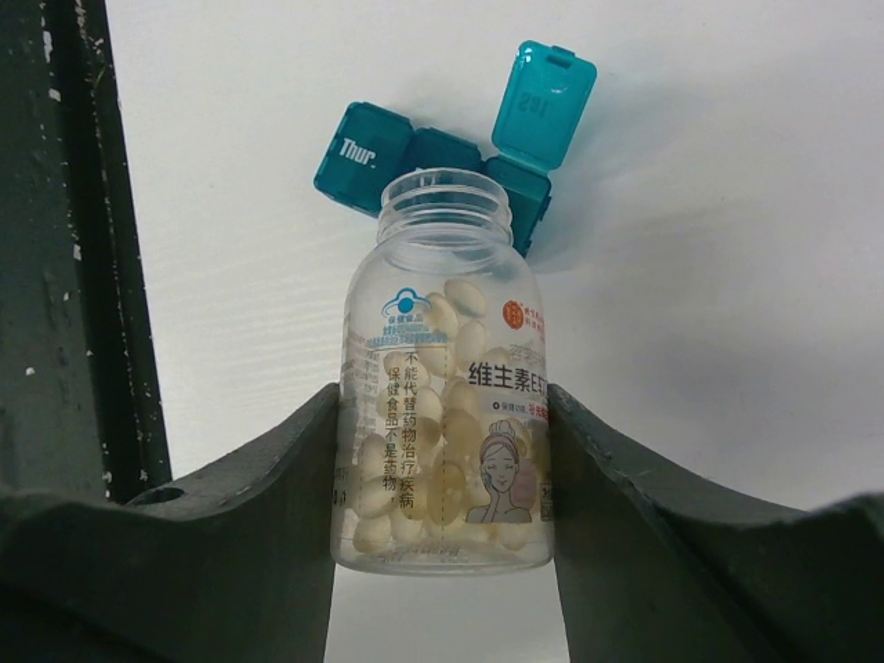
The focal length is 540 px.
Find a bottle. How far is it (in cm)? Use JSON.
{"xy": [444, 491], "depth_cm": 10.5}
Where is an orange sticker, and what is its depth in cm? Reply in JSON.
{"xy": [514, 316], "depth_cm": 12.2}
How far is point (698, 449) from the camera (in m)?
0.210
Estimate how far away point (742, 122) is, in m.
0.215
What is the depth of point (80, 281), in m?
0.246
